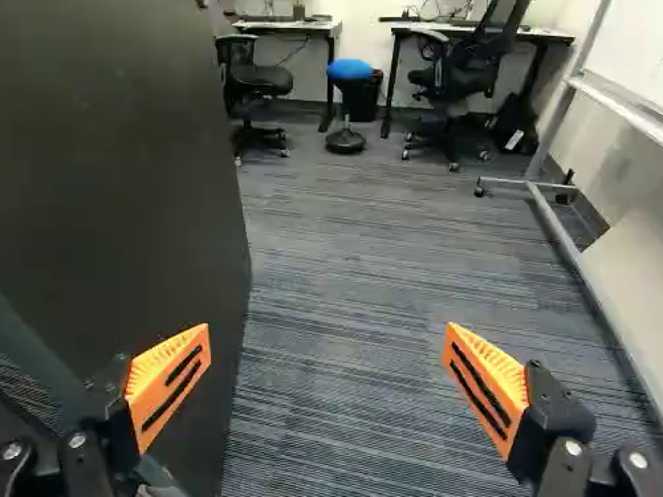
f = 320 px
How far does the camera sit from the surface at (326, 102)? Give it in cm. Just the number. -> 308
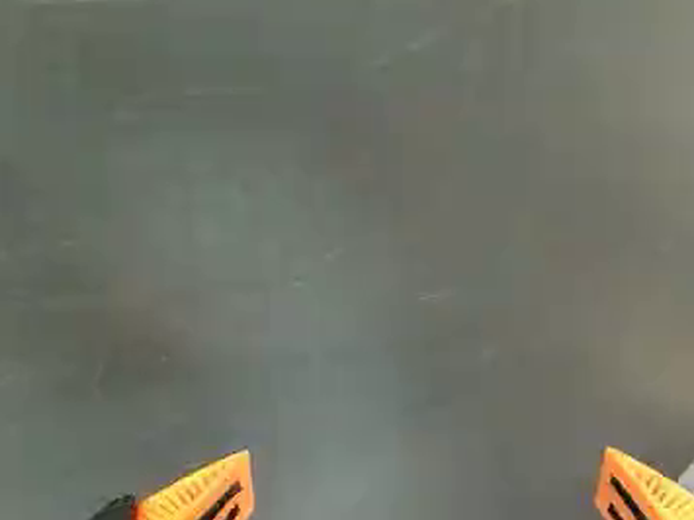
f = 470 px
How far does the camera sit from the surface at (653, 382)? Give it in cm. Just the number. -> 37
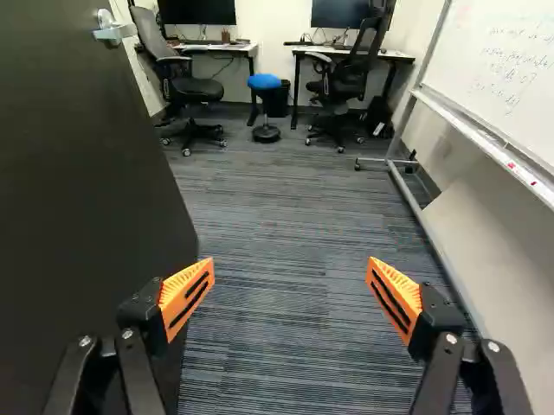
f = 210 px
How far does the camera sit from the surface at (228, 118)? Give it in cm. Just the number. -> 276
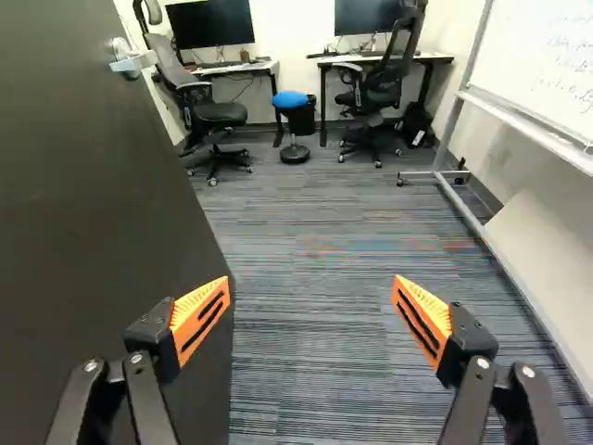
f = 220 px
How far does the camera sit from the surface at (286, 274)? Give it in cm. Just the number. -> 125
